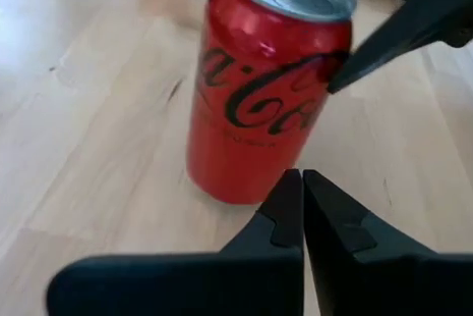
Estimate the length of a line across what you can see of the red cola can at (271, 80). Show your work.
Physical size ≈ 5.3 cm
Endpoints: (199, 71), (326, 88)
Apparent size = sqrt((326 - 199)^2 + (88 - 71)^2) = 128 px
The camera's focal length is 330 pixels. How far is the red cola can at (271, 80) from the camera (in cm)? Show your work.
Depth = focal length * physical size / apparent size = 330 * 5.3 / 128 = 13.7 cm
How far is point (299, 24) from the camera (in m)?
0.12
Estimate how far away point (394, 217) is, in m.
0.22
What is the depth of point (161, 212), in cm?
18.4
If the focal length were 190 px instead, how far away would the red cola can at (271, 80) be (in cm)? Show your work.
Depth = focal length * physical size / apparent size = 190 * 5.3 / 128 = 7.9 cm
